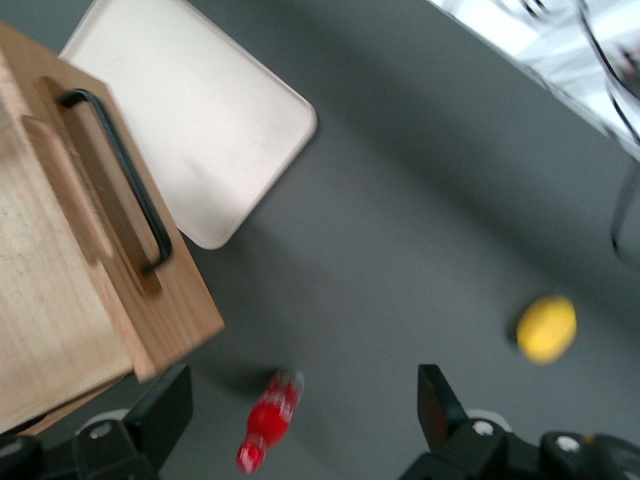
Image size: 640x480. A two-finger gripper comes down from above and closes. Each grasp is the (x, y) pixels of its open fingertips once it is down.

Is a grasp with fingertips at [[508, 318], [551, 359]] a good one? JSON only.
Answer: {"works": true}

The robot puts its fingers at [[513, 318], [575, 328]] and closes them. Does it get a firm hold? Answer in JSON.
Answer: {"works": true}

